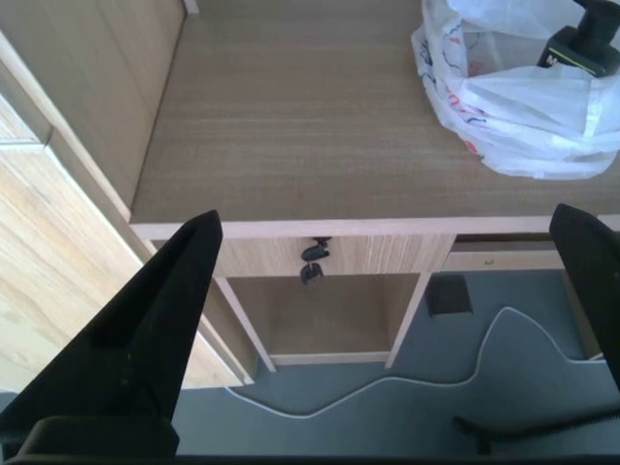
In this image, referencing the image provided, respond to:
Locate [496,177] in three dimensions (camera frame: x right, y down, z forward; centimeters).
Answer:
(18.5, -5.4, 40.4)

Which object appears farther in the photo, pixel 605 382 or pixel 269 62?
pixel 605 382

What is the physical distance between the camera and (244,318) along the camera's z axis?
26.68 inches

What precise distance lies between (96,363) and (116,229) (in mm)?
340

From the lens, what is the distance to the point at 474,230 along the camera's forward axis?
394 mm

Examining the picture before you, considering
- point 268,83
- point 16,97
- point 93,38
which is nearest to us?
point 16,97

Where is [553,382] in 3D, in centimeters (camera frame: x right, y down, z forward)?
(57.4, 35.5, 94.0)

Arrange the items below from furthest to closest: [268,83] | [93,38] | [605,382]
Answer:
[605,382]
[268,83]
[93,38]

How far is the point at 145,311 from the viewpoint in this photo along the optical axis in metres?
0.09

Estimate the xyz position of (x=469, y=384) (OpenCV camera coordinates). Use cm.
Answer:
(37.2, 35.5, 94.7)

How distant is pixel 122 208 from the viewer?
0.39 m

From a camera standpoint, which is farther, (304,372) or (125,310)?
(304,372)

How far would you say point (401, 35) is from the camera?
52.7cm

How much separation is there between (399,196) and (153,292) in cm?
32.6

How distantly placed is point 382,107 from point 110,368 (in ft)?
1.41

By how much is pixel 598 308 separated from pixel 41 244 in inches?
17.19

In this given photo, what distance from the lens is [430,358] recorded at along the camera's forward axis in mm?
983

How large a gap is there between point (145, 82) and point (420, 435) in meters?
0.85

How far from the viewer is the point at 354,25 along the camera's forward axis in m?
0.54

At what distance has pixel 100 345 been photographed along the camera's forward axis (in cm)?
8.4

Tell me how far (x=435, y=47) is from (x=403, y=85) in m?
0.06

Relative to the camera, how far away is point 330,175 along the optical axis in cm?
41.4

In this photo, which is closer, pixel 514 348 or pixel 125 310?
pixel 125 310
